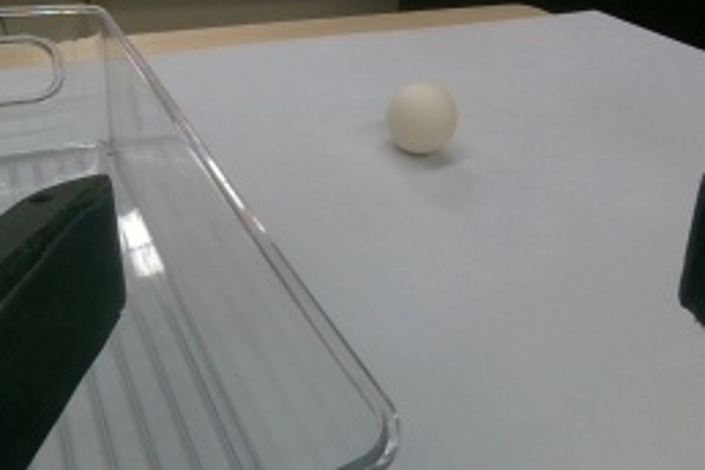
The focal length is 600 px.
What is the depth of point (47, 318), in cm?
6.6
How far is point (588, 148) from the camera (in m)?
0.371
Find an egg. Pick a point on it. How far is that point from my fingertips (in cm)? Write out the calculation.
Where the fingertips would meet: pixel (392, 198), depth ≈ 11.4 cm
Egg: pixel (422, 118), depth ≈ 32.0 cm
Forward = object depth - fingertip depth = 32.0 - 11.4 = 20.6 cm
Right of the fingertips ≈ 3.4 cm
Down from the fingertips ≈ -2.9 cm
Distance = √(forward² + right² + down²) = √(20.6² + 3.4² + (-2.9)²) = 21.1 cm
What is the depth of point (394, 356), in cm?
21.2
